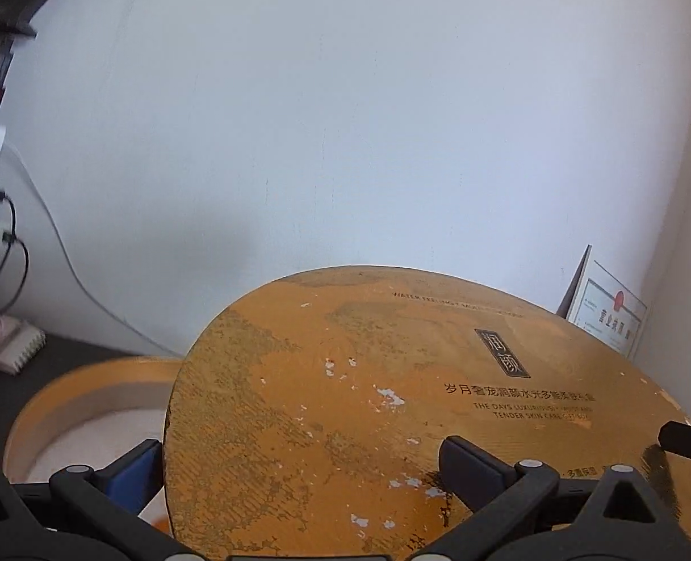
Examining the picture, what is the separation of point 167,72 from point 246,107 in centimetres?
12.2

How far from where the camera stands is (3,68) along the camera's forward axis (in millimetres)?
314

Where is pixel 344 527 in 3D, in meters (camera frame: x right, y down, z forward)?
(0.001, 0.075, 0.112)

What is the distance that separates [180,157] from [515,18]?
619 mm

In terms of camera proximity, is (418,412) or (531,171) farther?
(531,171)

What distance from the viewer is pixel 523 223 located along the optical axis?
726mm

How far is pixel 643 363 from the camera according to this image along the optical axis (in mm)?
938

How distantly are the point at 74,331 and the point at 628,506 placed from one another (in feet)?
2.094

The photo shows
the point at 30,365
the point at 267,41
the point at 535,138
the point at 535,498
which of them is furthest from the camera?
the point at 535,138

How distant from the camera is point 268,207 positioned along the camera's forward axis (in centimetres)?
57.7

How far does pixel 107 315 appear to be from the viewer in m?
0.531

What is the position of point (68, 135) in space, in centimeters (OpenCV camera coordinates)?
(-36.2, -21.1, 45.2)

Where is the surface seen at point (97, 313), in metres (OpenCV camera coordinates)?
(-0.352, 0.038, 0.524)

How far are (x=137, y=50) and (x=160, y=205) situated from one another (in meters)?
0.227

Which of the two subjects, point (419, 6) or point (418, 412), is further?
point (419, 6)

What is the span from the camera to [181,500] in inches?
3.99

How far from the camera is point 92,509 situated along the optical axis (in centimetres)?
6.3

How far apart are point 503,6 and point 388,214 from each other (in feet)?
1.495

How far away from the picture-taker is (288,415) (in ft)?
0.478

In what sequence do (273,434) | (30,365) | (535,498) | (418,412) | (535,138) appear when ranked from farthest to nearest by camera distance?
(535,138)
(30,365)
(418,412)
(273,434)
(535,498)

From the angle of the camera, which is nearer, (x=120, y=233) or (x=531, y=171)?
(x=120, y=233)

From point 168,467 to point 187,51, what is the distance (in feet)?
1.798

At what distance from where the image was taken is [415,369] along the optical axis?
0.195 metres
